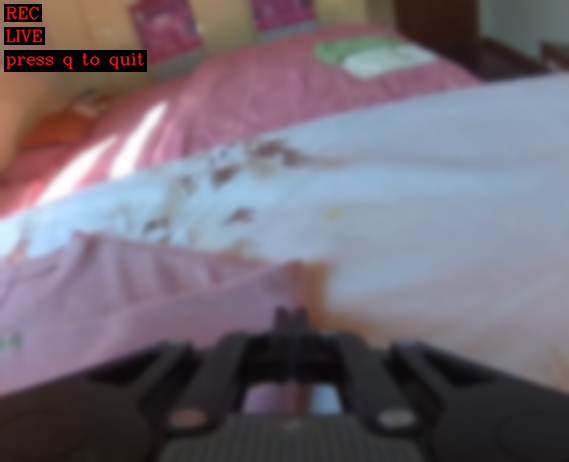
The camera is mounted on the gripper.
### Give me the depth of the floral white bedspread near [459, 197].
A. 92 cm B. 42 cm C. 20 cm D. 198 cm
C.

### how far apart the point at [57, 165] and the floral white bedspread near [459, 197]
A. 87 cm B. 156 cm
B.

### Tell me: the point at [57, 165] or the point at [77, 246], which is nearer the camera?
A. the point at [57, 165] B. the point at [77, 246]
B.

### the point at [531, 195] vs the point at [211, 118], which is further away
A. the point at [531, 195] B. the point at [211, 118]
B.

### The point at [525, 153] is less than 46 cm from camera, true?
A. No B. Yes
B.

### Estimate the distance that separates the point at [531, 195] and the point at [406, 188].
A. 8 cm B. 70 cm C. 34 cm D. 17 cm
A.

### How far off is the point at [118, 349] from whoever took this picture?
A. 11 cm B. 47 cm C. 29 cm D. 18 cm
D.

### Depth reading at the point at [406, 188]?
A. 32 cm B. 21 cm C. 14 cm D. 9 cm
B.

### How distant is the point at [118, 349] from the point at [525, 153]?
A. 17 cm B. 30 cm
B.

